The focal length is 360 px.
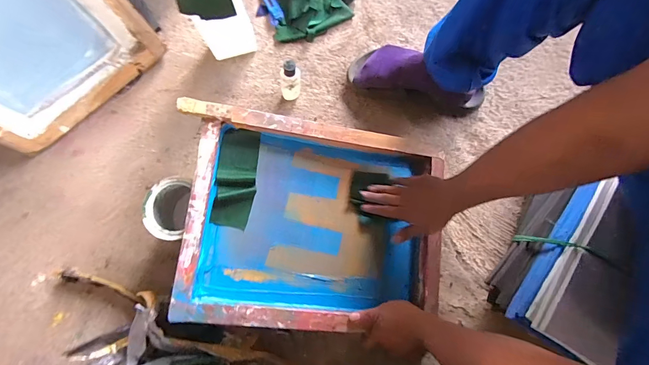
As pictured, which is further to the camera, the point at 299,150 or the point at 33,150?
the point at 33,150

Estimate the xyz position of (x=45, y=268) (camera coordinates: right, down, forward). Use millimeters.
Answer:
(-558, 172, 723)

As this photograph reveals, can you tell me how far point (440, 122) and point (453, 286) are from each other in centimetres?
33.3

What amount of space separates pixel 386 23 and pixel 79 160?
72.6cm

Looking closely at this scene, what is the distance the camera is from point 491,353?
383 millimetres

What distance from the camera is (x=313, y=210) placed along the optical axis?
669mm

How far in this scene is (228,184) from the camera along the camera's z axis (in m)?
0.637

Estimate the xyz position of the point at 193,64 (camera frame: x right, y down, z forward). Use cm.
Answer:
(-29.7, -26.8, 81.9)

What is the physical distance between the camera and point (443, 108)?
0.749 m

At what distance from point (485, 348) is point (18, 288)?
0.846 metres

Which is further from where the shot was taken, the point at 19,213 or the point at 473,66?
the point at 19,213

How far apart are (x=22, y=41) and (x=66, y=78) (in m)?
0.091

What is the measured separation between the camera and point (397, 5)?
2.678 feet

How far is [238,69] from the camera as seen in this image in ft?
2.662

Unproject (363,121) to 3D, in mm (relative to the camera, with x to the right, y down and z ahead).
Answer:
(84, -133, 783)

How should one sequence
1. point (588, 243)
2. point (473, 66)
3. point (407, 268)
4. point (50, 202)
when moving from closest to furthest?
point (588, 243) → point (473, 66) → point (407, 268) → point (50, 202)

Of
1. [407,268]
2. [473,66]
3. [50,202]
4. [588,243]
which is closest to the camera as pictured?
[588,243]

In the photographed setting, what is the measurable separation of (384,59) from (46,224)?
2.498ft

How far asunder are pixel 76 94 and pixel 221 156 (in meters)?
0.380

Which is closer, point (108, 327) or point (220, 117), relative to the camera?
point (220, 117)

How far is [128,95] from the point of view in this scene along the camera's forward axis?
81.0 cm

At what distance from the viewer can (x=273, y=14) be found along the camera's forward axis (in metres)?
0.822

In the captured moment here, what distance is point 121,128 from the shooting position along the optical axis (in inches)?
31.29
